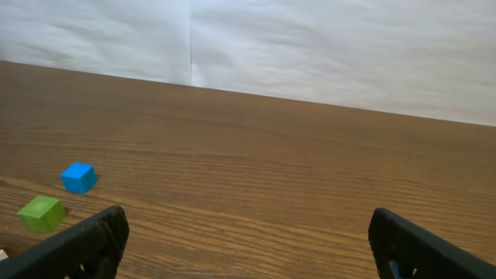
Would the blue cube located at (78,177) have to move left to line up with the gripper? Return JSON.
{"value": false}
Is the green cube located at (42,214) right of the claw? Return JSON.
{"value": false}
